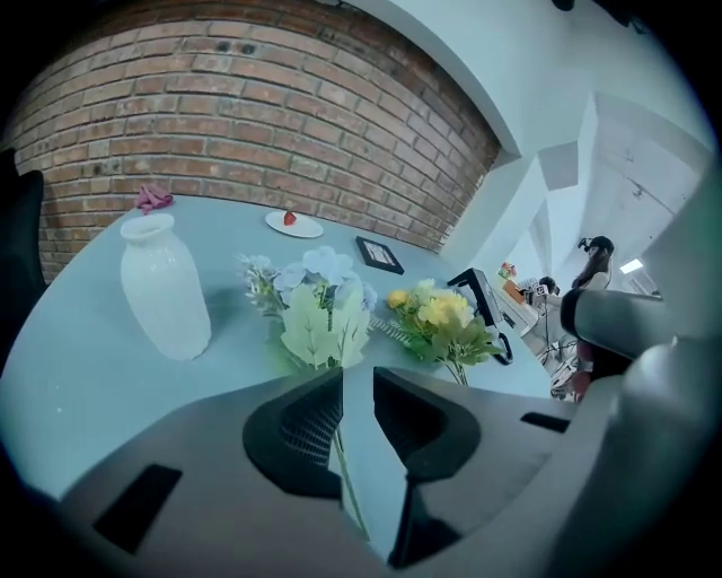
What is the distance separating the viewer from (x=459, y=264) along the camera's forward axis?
80.7 centimetres

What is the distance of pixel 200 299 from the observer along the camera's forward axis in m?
0.117

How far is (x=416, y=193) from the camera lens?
629 millimetres

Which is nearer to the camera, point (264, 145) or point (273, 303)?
point (273, 303)

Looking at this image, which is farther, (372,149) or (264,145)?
(372,149)

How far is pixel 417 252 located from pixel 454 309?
562 mm

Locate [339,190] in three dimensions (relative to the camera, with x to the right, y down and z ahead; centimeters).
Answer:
(-6.7, -32.0, 52.3)

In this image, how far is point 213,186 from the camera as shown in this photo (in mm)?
361

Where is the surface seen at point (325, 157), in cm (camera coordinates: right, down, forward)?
(-10.1, -38.8, 43.8)

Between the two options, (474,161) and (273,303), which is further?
(474,161)

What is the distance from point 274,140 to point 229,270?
40.2 cm

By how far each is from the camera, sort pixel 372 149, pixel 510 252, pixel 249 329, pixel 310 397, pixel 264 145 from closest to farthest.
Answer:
pixel 310 397, pixel 249 329, pixel 264 145, pixel 372 149, pixel 510 252

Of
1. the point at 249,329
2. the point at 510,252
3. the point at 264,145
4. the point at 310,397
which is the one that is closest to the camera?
the point at 310,397

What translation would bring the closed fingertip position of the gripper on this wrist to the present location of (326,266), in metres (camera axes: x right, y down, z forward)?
(-0.040, -0.072, 0.055)

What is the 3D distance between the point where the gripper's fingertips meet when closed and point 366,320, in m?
0.086

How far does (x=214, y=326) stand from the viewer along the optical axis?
0.498 ft

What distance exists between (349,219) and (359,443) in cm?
62.4

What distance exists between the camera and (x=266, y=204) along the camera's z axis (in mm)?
465

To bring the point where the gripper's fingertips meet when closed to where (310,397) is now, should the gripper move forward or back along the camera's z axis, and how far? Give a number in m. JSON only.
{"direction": "back", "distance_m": 0.042}

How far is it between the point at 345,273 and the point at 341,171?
47.1cm

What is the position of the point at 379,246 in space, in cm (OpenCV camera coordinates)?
(6.6, -12.5, 53.4)

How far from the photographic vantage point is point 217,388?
0.112m

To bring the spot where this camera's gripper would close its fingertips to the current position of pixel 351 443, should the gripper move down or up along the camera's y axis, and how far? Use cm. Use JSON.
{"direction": "down", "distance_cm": 9.5}

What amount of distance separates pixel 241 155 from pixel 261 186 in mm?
108

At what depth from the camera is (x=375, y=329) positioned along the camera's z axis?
0.255 metres

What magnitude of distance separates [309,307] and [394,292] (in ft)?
0.554

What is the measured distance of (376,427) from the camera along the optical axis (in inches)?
5.72
